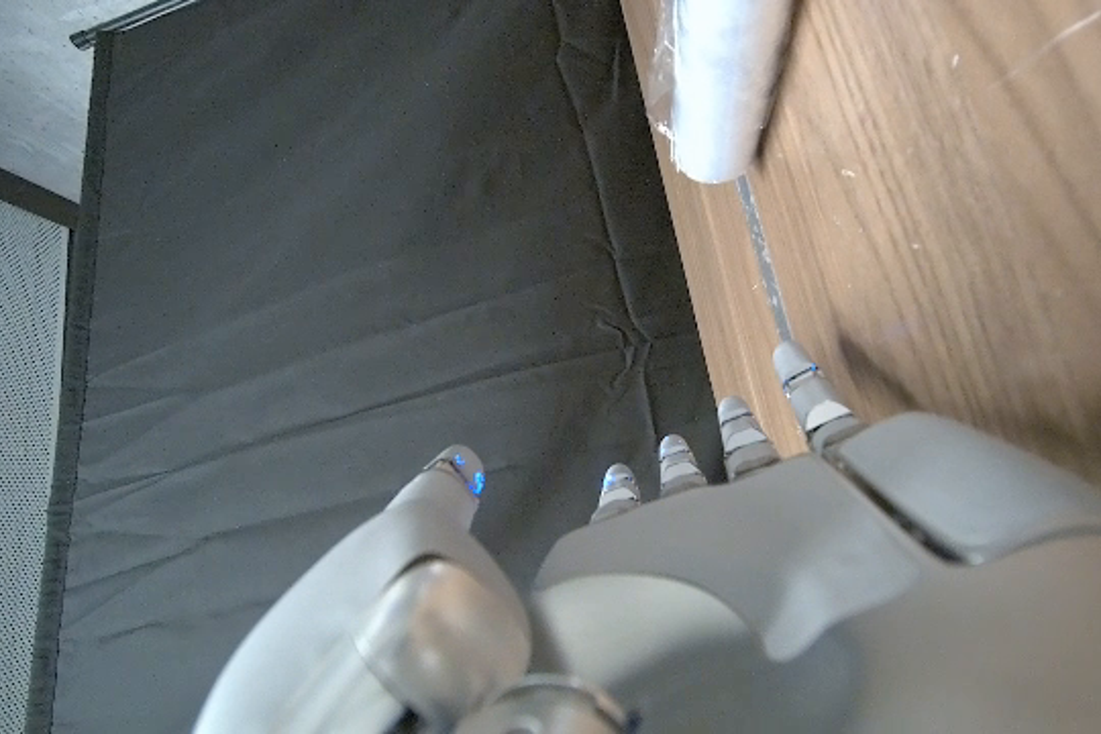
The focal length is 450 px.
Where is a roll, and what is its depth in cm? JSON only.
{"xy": [720, 84], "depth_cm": 19.1}
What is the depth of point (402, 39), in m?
0.679
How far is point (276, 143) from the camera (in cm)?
66.9
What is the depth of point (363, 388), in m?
0.571
